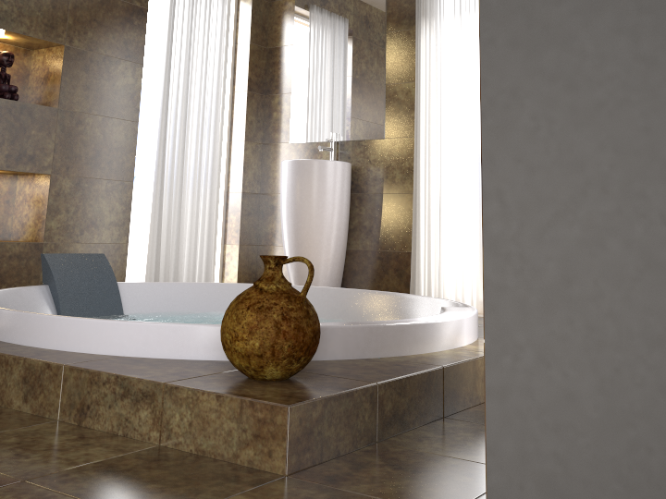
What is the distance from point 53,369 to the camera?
2.04 metres

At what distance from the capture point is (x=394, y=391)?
1997 millimetres

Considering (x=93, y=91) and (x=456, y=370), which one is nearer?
(x=456, y=370)

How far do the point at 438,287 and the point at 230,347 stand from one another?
126 inches

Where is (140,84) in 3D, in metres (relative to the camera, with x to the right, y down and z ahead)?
(-1.18, -0.98, 4.76)

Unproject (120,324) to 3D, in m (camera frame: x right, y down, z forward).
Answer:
(-0.55, 0.19, 2.19)

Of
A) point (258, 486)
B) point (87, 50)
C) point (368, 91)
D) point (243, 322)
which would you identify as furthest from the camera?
point (368, 91)

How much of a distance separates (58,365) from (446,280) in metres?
3.20

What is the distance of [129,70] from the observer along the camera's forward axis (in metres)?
4.69

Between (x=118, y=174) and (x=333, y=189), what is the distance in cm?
131

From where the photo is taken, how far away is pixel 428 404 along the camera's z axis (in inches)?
84.4

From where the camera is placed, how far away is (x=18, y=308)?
3.12 meters

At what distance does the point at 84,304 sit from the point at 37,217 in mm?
1119

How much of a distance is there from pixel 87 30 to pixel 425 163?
2.19 meters

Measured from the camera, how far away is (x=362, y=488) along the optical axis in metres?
1.60

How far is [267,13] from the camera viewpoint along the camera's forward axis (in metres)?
5.75

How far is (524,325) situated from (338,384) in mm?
1180

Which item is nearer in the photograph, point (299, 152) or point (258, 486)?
point (258, 486)

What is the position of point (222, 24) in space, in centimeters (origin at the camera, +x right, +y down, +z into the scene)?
(-76, -151, 528)

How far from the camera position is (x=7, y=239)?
4.45 meters

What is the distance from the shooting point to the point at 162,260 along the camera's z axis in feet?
16.3

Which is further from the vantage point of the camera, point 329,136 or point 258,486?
point 329,136

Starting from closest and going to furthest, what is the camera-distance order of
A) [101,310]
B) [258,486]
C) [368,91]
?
[258,486] → [101,310] → [368,91]
